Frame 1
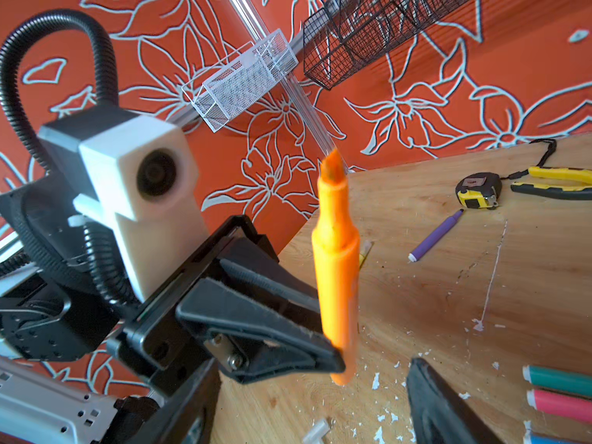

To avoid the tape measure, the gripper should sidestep left.
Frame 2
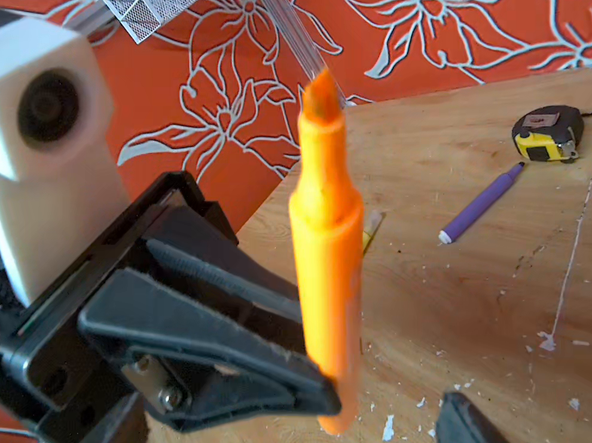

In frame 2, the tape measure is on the right.
